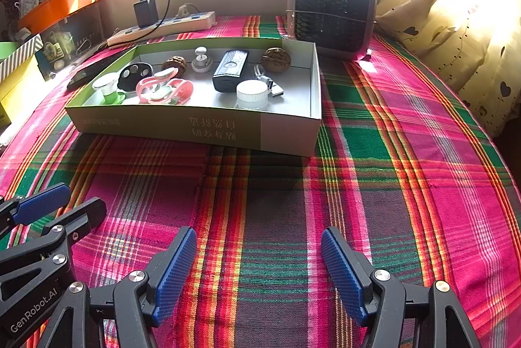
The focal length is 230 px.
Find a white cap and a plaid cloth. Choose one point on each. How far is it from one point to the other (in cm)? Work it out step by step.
White cap: at (251, 92), depth: about 17.9 cm
Plaid cloth: at (403, 171), depth: about 15.1 cm
Gap across the image: about 13.7 cm
Depth gap = 17.9 - 15.1 = 2.8 cm
Straight-line distance = sqrt(gap across the image^2 + depth gap^2) = sqrt(13.7^2 + 2.8^2) = 14.0 cm
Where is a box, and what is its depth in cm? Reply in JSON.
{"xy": [288, 128], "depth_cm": 14.1}
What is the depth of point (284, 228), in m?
0.128
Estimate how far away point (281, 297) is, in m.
0.103
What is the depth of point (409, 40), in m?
0.401
